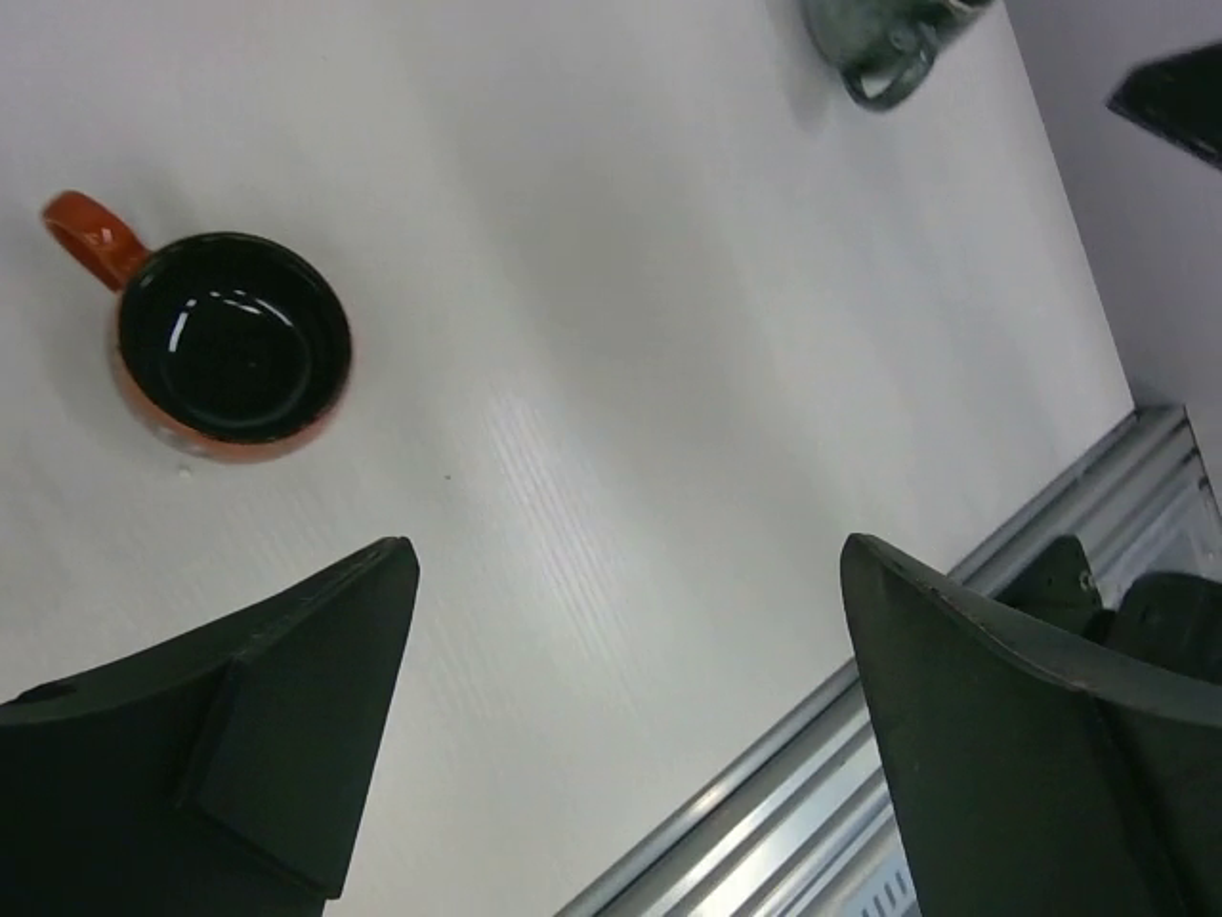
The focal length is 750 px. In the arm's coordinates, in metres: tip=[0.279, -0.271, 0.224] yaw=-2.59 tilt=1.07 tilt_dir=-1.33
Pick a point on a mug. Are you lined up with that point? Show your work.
Mug: pixel (233, 344)
Where the gripper would land if lowered straight down: (403, 553)
Offset right in the image ≈ -0.071 m
Offset up in the image ≈ 0.080 m
Image right, in the arm's axes = (cos(yaw), sin(yaw)) = (cos(-2.59), sin(-2.59)) = (-0.852, -0.524)
Image up, in the arm's axes = (-sin(yaw), cos(yaw)) = (0.524, -0.852)
Move = offset right × image right + offset up × image up = -0.071 × (-0.852, -0.524) + 0.080 × (0.524, -0.852) = (0.102, -0.031) m
New position = tip + move = (0.279, -0.271) + (0.102, -0.031) = (0.381, -0.302) m
Distance to move = √(0.102² + (-0.031)²) = 0.107 m
Lined up (within 0.02 m)? 0.107 ≥ 0.02, so no
